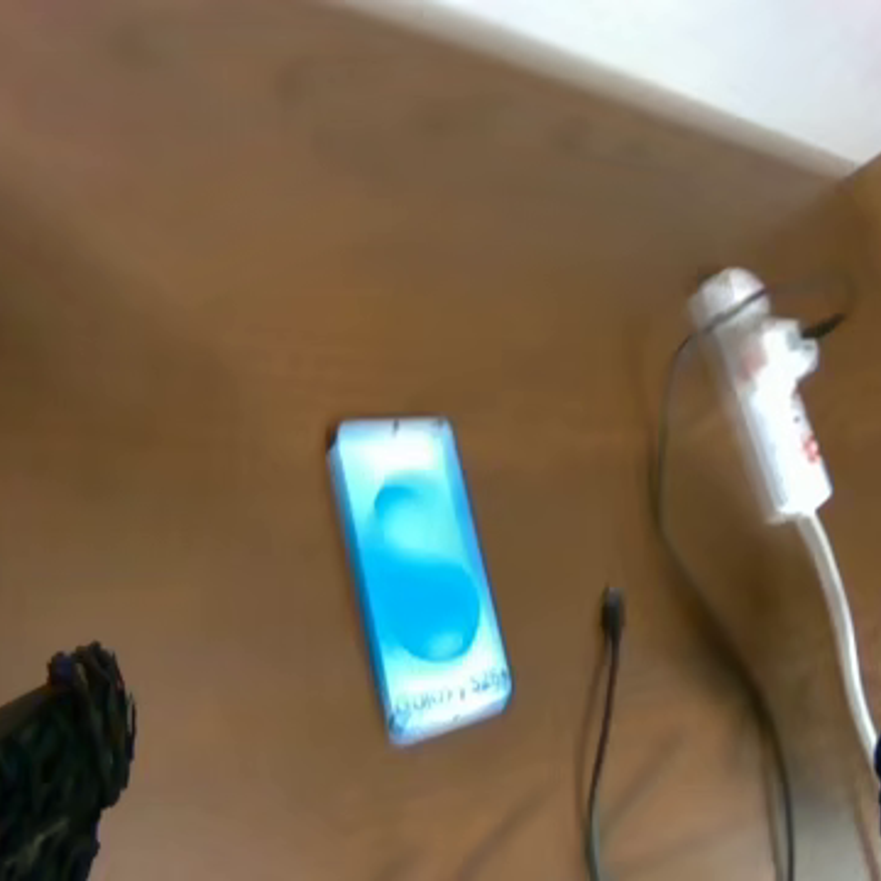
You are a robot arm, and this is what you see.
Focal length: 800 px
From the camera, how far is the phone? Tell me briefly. Looks like 40.3 cm.
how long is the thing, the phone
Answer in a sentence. I make the phone about 16.6 cm.
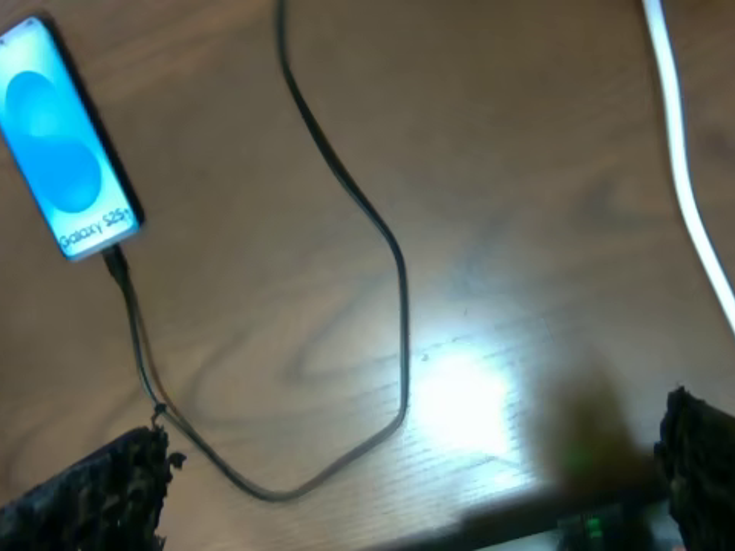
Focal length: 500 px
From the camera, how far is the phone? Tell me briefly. Looks like 34.2 cm.
